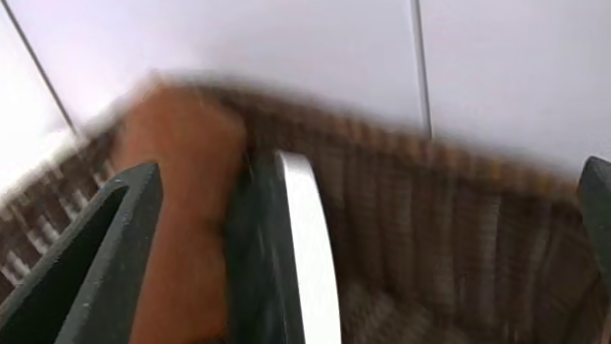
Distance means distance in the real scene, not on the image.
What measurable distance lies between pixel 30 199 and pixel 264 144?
0.486 ft

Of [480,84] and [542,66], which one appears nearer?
[542,66]

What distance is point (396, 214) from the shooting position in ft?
1.10

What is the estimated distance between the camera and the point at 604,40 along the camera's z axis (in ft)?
0.81

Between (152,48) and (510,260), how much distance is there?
0.29 meters

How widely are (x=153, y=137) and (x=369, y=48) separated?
0.14 metres

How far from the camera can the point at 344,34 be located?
333 mm

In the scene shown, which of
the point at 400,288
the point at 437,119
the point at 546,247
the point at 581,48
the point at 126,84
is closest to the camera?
the point at 581,48

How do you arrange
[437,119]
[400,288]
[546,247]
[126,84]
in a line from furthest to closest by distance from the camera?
[126,84] → [400,288] → [437,119] → [546,247]

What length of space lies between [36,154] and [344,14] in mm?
409

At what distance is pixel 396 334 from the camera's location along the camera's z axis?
0.36 meters

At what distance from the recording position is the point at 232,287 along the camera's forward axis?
0.36 m

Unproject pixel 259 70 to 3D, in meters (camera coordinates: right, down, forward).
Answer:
(-0.028, -0.062, 0.386)

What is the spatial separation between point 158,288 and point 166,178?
0.06 metres

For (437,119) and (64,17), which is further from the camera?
(64,17)

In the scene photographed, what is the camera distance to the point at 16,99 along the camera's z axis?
0.59 m

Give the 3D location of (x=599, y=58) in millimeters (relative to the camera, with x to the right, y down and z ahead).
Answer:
(120, -46, 253)

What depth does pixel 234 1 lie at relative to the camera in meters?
0.37

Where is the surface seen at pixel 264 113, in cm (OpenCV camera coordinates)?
(-2.4, -3.4, 36.9)

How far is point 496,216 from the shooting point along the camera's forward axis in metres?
0.30

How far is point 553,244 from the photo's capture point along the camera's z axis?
0.935ft

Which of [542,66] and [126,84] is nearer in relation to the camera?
[542,66]

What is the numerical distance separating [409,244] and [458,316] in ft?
0.17
